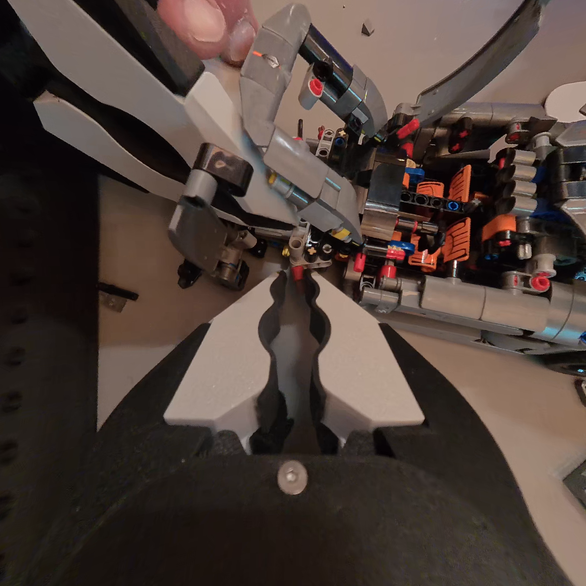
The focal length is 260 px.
i need the depth for the light grey connector at (299, 248)
13.3cm

please estimate depth for the red pin at (297, 275)
14.3cm

Can you tell me which is farther away, the black bar at (117, 291) or the spot at pixel (128, 543)?
The black bar at (117, 291)

i need the depth for the lego car model at (454, 223)
12.8cm

Which is farther away in this picture, the spot at pixel (182, 355) or the spot at pixel (325, 199)?
The spot at pixel (325, 199)

Between the light grey connector at (299, 248) and the spot at pixel (325, 199), what's the distance?
3.5cm

